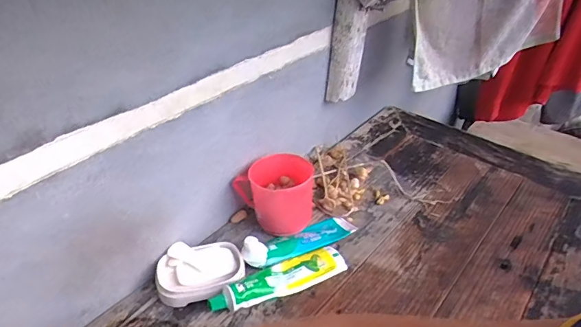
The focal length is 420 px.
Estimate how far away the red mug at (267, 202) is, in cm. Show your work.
Edges: (275, 153), (275, 235)
True span ~ 13.0 cm
Span in pixels = 235 - 153 = 82 px
Distance = focal length * true span / span in pixels = 420 * 13.0 / 82 = 66.6 cm
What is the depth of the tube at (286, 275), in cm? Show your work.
Edges: (210, 309), (343, 257)
True span ~ 19.6 cm
Span in pixels = sqrt((343 - 210)**2 + (309 - 257)**2) = 143 px
Distance = focal length * true span / span in pixels = 420 * 19.6 / 143 = 57.6 cm
